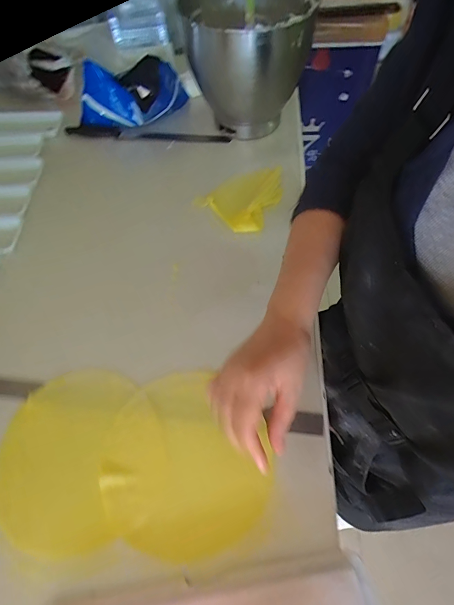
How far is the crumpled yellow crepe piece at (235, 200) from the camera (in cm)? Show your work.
Edges: (198, 199), (281, 199)
True size ≈ 15.2 cm
Apparent size = 281 − 198 = 83 px
Focal length ≈ 340 px
Distance from the camera = focal length × true size / apparent size = 340 × 15.2 / 83 = 62.3 cm
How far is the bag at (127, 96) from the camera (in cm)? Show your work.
Edges: (81, 105), (189, 96)
True size ≈ 22.5 cm
Apparent size = √((189 − 81)² + (105 − 96)²) = 108 px
Distance from the camera = focal length × true size / apparent size = 340 × 22.5 / 108 = 70.8 cm
